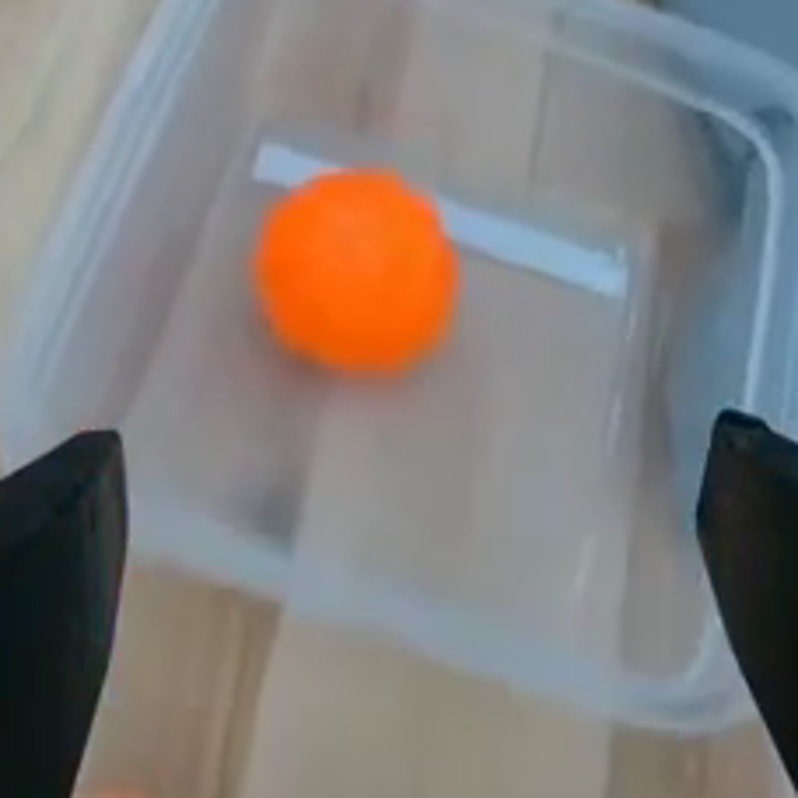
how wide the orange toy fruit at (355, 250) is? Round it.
5 cm
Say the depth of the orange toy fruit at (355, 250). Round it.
28 cm
